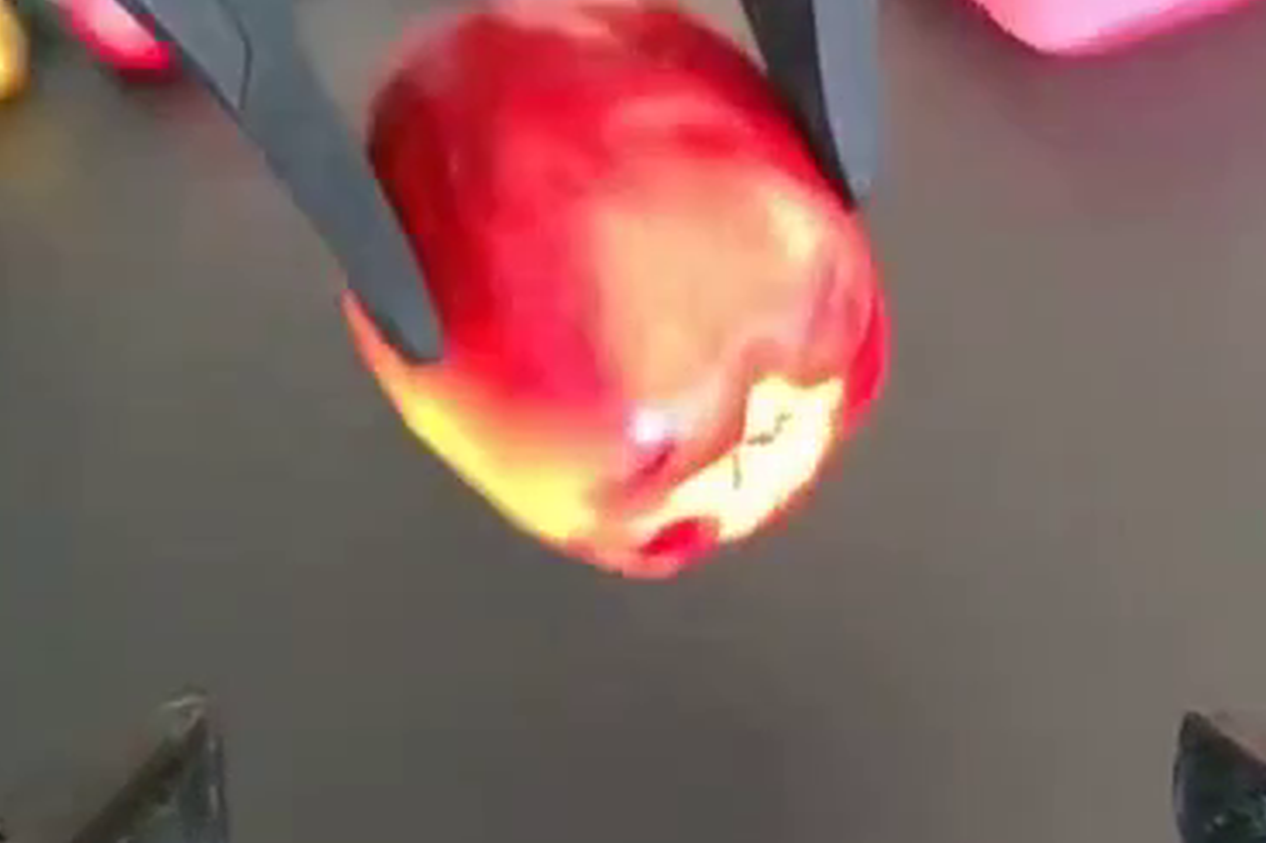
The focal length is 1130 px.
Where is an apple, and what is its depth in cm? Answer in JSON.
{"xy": [634, 232], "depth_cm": 14.2}
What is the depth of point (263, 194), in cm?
42.5
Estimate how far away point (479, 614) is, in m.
0.29
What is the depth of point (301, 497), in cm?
32.5
